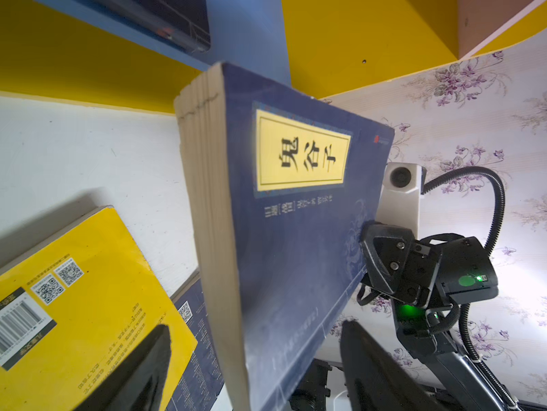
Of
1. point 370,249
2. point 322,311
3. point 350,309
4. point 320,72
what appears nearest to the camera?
point 322,311

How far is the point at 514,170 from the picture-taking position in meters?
0.596

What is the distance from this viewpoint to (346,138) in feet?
0.465

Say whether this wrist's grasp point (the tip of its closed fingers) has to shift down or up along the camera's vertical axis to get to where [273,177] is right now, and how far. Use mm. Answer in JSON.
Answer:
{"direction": "up", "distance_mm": 60}

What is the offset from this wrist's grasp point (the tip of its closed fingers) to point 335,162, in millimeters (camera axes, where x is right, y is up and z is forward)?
(43, 73, 41)

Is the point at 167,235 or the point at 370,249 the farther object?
the point at 167,235

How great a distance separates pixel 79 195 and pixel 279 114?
0.773 ft

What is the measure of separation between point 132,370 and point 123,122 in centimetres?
28.0

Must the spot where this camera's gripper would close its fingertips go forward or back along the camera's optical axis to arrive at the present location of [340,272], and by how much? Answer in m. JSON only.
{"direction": "forward", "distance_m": 0.077}

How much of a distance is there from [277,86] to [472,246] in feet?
1.044

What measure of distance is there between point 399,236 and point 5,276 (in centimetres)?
32.6

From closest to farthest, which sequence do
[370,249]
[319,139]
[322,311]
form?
[319,139] → [322,311] → [370,249]

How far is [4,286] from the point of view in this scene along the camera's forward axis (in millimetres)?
150

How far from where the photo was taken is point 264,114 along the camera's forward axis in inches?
3.13

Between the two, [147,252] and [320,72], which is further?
[320,72]

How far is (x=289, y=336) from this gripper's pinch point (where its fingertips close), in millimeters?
31

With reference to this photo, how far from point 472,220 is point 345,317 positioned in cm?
45.9

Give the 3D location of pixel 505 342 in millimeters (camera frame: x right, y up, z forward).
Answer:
(626, -346, 674)

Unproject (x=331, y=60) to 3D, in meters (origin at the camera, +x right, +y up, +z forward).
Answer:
(0.100, 0.237, 0.409)

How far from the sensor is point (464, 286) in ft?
0.942

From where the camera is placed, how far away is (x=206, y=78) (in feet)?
0.209

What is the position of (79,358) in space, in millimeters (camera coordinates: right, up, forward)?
(-165, -121, 186)

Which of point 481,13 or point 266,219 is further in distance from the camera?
point 481,13

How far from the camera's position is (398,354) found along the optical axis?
0.782 m

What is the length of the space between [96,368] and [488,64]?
874 millimetres

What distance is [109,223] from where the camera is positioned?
8.66 inches

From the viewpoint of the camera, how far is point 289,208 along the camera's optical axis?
0.340 feet
